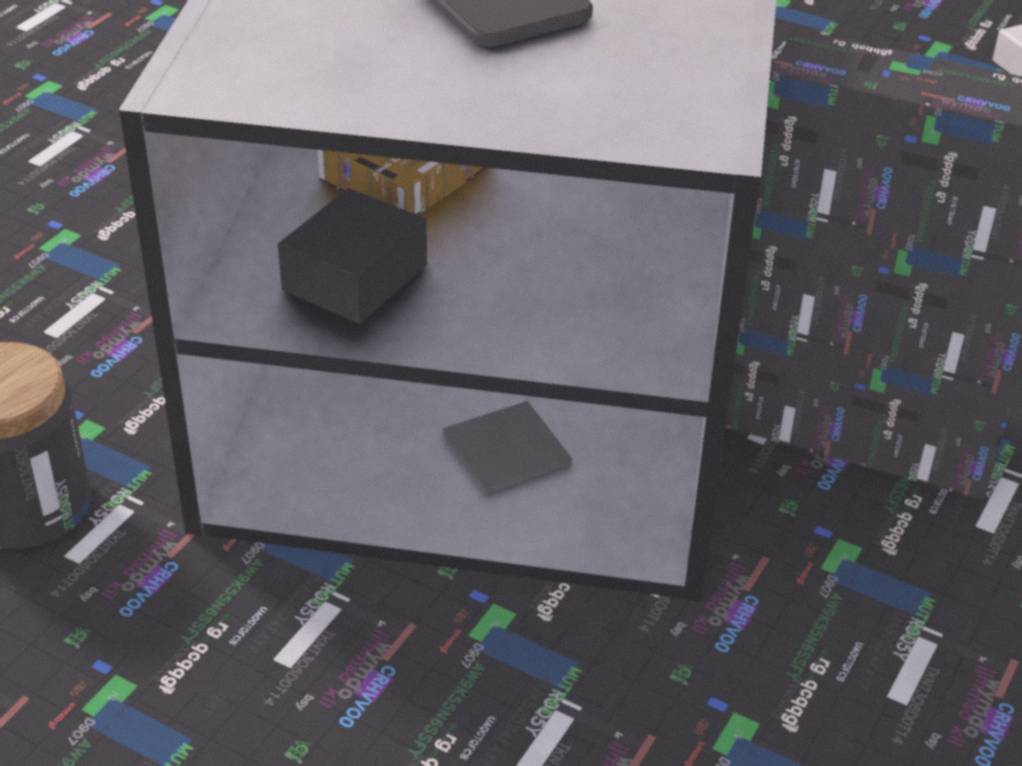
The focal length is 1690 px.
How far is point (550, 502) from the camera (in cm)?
105.9
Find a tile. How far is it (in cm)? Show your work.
Position in the image: (506, 447)
Endpoints: (462, 461), (551, 431)
Apparent span = √((551 − 462)² + (461 − 431)²) = 94 px
Actual span ≈ 6.4 cm
Distance from the camera = focal length × actual span / apparent span = 1690 × 6.4 / 94 = 115.1 cm
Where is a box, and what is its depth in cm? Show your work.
Position in the image: (353, 254)
Endpoints: (301, 298), (403, 209)
Apparent span = √((403 − 301)² + (298 − 209)²) = 135 px
Actual span ≈ 7.8 cm
Distance from the camera = focal length × actual span / apparent span = 1690 × 7.8 / 135 = 97.6 cm
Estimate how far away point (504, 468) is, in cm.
107.4
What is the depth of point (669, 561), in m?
1.02
